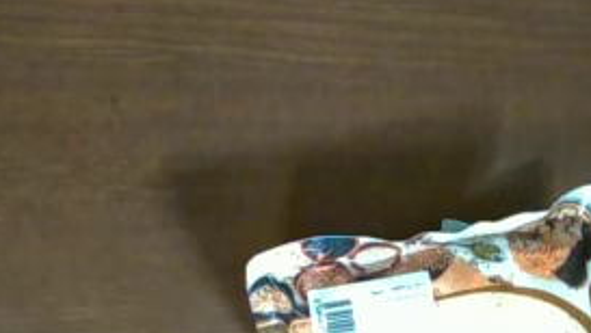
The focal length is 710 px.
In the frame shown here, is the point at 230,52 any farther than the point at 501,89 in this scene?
No

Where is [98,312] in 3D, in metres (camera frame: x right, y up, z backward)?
(-0.084, -0.062, -0.292)

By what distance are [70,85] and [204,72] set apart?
0.183 feet

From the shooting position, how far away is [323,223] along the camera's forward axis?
313 mm

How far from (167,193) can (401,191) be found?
0.105 metres

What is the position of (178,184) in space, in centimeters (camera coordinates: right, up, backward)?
(-5.0, -0.8, -29.8)

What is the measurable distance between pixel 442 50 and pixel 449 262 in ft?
0.326

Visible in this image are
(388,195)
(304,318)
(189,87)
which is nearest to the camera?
(304,318)

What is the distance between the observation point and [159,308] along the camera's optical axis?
0.977ft

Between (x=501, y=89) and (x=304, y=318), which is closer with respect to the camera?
(x=304, y=318)

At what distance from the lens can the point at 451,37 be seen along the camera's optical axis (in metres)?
0.324

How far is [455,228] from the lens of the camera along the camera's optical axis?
0.314 meters

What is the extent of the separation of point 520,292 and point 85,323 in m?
0.180

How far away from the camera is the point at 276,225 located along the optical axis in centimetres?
30.8

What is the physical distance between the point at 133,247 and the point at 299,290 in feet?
0.246

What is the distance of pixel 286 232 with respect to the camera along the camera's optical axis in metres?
0.309

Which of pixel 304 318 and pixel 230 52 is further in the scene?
pixel 230 52

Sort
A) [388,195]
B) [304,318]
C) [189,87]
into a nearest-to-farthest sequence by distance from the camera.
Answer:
[304,318]
[189,87]
[388,195]

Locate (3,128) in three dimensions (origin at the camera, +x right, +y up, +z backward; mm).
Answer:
(-119, 15, -282)

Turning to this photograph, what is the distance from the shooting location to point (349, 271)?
275mm

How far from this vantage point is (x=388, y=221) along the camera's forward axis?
0.320m

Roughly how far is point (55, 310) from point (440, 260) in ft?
0.526

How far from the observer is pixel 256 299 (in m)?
0.275
